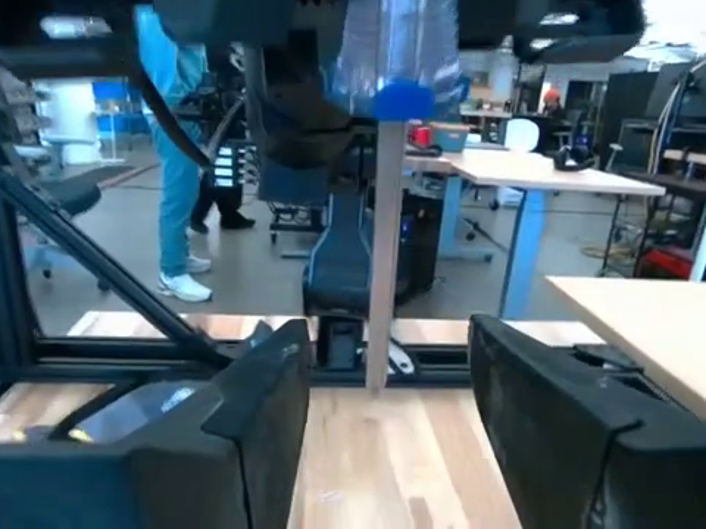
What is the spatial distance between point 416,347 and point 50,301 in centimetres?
237.2

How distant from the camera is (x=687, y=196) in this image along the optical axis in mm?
2659

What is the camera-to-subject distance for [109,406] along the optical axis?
44.0 cm

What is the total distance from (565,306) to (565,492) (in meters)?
0.90

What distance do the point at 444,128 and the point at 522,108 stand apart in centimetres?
255.4

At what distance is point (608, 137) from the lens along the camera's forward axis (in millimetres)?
3872

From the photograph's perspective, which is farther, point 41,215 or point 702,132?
point 702,132

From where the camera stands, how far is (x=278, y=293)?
2.59 metres

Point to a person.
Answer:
[178,147]

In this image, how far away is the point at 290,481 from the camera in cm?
9.1

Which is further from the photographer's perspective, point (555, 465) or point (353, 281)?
point (353, 281)

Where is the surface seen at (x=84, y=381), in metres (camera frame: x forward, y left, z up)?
(0.522, 0.301, -0.131)

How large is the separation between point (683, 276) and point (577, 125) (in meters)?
2.40

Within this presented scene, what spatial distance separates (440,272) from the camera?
3076 mm

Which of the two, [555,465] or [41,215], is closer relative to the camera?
[555,465]

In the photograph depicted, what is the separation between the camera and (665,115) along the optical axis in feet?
10.37

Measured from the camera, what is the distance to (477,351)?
0.10 m

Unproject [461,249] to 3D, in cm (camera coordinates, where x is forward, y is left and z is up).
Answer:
(349.3, -78.2, 11.2)
